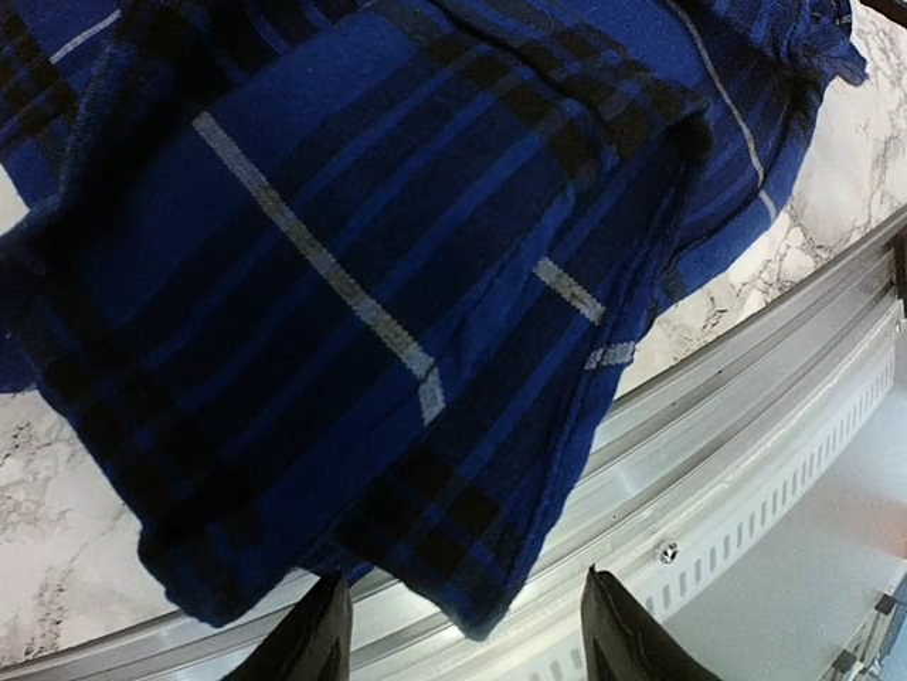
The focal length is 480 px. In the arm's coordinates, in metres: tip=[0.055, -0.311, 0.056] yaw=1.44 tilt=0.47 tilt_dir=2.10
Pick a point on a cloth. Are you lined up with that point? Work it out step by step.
Cloth: at (342, 261)
Spot straight below the gripper: (466, 598)
Offset right in the picture ≈ -0.021 m
Offset up in the picture ≈ 0.070 m
Picture right, in the arm's axes = (cos(yaw), sin(yaw)) = (cos(1.44), sin(1.44)) = (0.130, 0.991)
Picture up, in the arm's axes = (-sin(yaw), cos(yaw)) = (-0.991, 0.130)
Move = offset right · picture right + offset up · picture up = -0.021 · (0.130, 0.991) + 0.070 · (-0.991, 0.130) = (-0.072, -0.012) m
New position = tip + move = (0.055, -0.311) + (-0.072, -0.012) = (-0.017, -0.323) m
Length of the move = √((-0.072)² + (-0.012)²) = 0.073 m
Lined up (within 0.02 m)? 0.073 ≥ 0.02, so no
